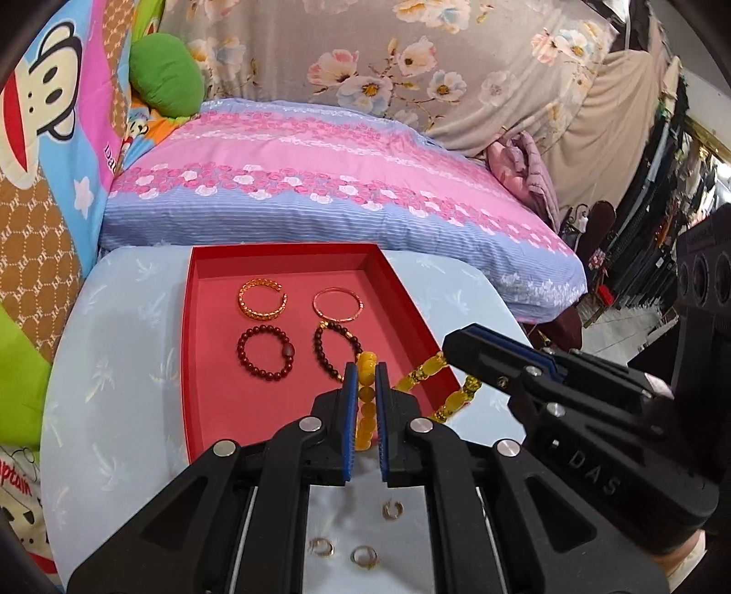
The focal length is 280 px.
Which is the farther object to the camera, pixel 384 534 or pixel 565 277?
pixel 565 277

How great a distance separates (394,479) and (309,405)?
19.8 centimetres

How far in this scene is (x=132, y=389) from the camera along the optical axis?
189mm

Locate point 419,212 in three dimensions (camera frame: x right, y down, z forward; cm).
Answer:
(10.6, -16.7, 53.0)

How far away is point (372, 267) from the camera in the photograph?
0.384m

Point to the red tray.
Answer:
(201,366)

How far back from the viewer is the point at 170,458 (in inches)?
6.52

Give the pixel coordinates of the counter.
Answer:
(114, 366)

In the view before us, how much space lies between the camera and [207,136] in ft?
1.717

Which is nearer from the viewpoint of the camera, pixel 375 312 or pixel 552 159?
pixel 375 312

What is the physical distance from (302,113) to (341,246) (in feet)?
2.580

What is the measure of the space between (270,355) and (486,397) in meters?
0.254

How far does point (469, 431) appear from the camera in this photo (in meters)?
0.269

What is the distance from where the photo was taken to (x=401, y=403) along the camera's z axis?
9.2 cm

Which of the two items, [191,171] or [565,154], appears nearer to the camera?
[191,171]

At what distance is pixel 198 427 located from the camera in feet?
0.612

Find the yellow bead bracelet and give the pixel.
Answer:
(366, 411)

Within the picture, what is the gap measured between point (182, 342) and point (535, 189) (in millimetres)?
1095

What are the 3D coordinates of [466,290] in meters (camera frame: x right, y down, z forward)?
(0.167, -0.010, 0.445)

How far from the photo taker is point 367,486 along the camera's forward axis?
8.10 inches
